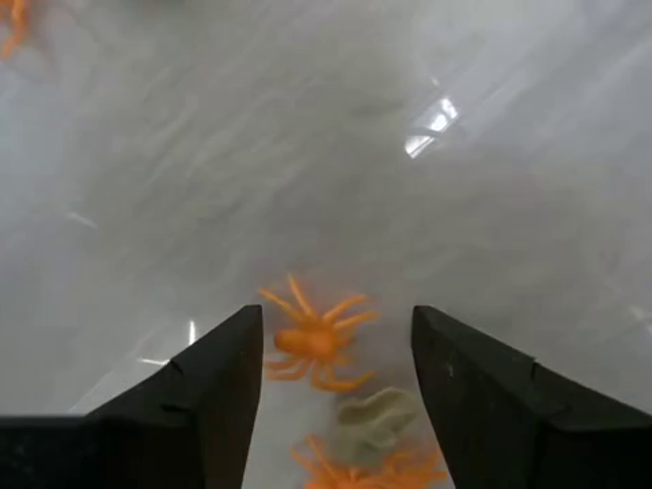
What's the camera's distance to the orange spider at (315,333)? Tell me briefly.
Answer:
Close to 11.4 centimetres.
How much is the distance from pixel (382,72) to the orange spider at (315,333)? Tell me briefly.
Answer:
It comes to 6.5 centimetres.
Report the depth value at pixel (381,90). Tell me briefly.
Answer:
The camera is 9.8 centimetres from pixel (381,90).
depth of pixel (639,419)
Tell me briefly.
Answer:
About 6.0 centimetres.
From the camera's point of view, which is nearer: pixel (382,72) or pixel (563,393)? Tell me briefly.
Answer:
Pixel (563,393) is closest.
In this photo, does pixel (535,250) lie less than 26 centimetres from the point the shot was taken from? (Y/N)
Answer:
Y
